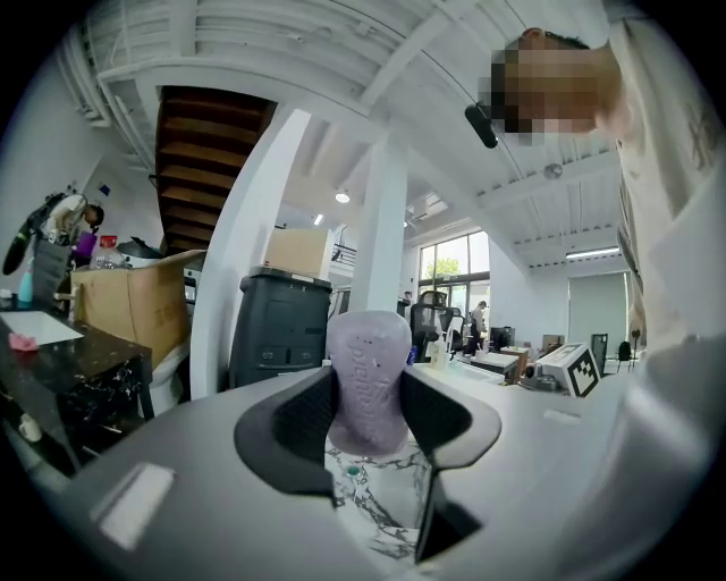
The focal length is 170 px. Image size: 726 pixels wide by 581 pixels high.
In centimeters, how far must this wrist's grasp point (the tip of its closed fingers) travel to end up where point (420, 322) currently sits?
158.5

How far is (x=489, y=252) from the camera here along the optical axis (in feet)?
15.26

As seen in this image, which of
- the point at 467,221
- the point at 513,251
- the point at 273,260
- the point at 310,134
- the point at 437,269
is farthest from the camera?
the point at 437,269

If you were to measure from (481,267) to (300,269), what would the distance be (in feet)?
18.01

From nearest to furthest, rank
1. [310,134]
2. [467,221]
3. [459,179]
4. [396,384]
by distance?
[396,384]
[459,179]
[310,134]
[467,221]

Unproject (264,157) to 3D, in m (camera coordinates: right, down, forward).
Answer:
(-0.639, -0.819, 0.840)

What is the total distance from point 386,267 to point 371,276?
0.372ft

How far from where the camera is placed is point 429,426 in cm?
6.5

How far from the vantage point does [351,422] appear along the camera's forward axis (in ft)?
0.28

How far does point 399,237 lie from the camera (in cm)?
103.1

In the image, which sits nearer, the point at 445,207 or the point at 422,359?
the point at 422,359

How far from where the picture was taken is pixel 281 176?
196.8 centimetres

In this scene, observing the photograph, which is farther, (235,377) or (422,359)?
(422,359)

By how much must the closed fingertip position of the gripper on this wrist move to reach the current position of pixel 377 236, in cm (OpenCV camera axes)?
(5.7, -33.3, 83.5)

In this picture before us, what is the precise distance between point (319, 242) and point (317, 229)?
0.20 m

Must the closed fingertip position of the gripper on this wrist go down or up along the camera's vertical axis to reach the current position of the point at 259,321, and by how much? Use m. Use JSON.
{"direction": "down", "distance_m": 0.140}

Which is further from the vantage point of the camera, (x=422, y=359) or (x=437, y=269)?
(x=437, y=269)

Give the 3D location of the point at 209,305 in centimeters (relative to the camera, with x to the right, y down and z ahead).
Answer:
(-78.1, 10.0, 67.7)

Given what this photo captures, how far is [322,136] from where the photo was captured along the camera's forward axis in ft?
13.61

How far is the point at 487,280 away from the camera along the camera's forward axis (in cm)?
480.7

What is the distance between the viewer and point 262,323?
834 mm

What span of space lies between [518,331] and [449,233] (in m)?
4.15

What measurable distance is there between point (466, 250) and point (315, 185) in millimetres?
6076

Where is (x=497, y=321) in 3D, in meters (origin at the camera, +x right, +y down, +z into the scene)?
(3.791, 1.033, 4.166)

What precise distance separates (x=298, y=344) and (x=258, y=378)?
0.990 feet

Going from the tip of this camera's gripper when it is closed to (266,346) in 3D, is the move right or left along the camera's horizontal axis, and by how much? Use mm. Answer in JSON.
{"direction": "left", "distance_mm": 551}

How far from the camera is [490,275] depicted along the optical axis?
4560 mm
